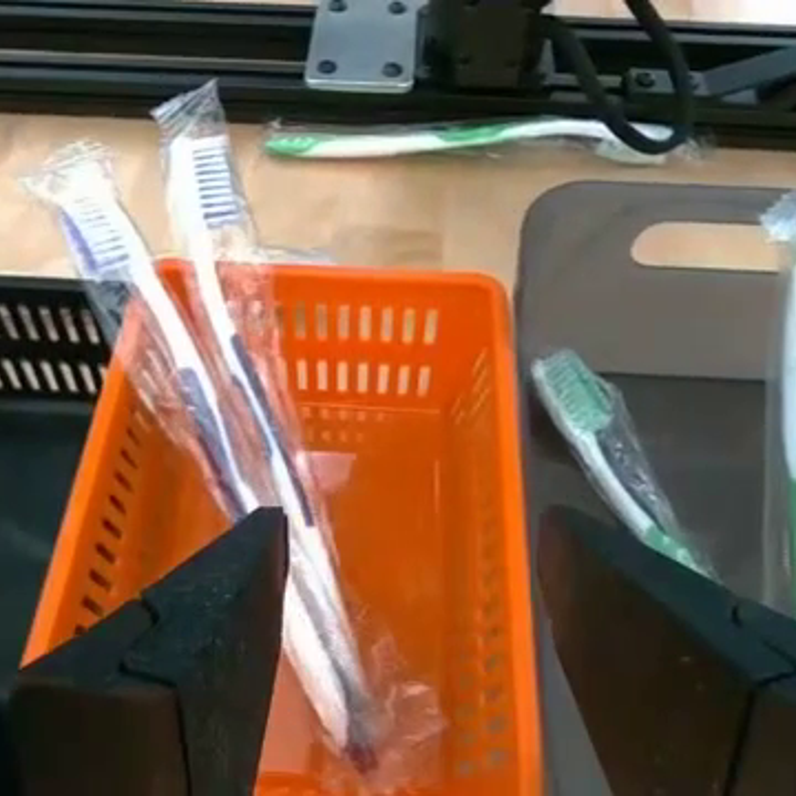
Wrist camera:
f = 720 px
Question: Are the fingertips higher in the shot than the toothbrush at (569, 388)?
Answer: no

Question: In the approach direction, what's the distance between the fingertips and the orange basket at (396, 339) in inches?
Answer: 5.1 in

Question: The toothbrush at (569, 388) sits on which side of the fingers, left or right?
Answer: right

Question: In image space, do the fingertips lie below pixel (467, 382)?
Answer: yes

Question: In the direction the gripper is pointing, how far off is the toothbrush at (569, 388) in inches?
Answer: 5.0 in

